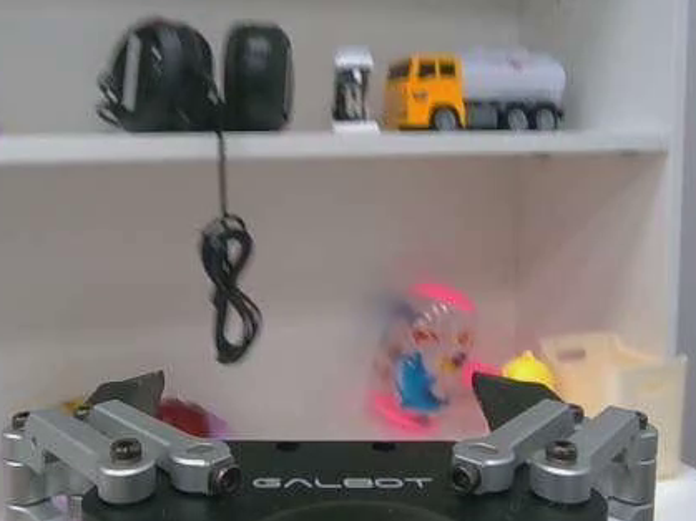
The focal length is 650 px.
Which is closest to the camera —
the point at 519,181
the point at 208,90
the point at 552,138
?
the point at 208,90

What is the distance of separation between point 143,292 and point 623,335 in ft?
1.766

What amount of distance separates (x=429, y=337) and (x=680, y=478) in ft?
0.963

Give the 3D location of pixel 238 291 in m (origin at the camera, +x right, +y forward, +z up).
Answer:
(-0.088, 0.514, -0.024)

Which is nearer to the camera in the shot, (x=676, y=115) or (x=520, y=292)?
(x=676, y=115)

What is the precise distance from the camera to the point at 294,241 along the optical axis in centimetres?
78.0

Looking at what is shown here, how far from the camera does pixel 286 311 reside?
78.8 cm

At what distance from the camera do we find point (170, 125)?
1.654ft

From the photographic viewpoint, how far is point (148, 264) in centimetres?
71.5

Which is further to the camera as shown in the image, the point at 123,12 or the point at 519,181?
the point at 519,181

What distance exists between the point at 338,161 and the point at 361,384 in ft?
0.932

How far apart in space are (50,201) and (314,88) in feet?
1.075

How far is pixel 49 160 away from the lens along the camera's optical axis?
0.452m

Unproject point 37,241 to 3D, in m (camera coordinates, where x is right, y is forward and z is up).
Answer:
(-0.332, 0.666, 0.020)

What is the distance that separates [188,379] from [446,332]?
0.998 feet

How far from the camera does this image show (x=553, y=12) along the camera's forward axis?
798mm

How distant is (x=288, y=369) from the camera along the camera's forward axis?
79.9 cm

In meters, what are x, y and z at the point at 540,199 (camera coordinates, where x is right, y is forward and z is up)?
(0.245, 0.855, 0.078)

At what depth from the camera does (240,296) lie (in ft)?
1.711

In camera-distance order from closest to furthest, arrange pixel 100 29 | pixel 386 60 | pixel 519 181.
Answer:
1. pixel 100 29
2. pixel 386 60
3. pixel 519 181

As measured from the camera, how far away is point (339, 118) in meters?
0.620

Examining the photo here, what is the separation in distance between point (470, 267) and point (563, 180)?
162mm

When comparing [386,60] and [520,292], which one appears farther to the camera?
[520,292]
